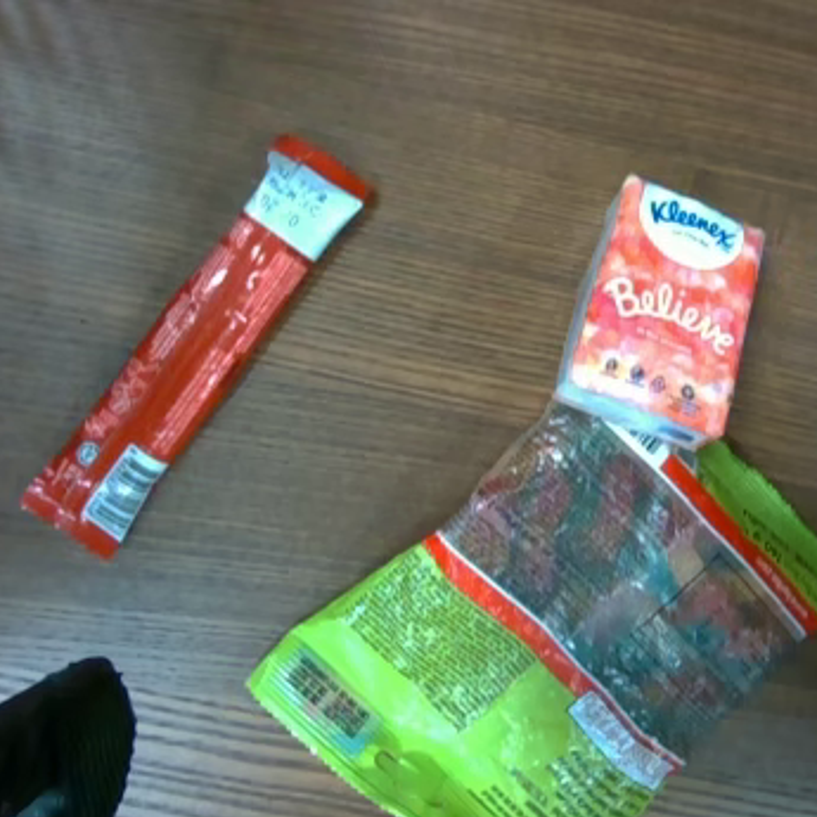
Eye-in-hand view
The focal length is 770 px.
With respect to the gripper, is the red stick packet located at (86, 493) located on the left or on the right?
left
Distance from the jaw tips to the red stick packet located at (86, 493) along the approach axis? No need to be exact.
0.14 m
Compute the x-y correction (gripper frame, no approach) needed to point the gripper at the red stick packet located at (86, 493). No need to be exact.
0.14 m left, then 0.06 m down
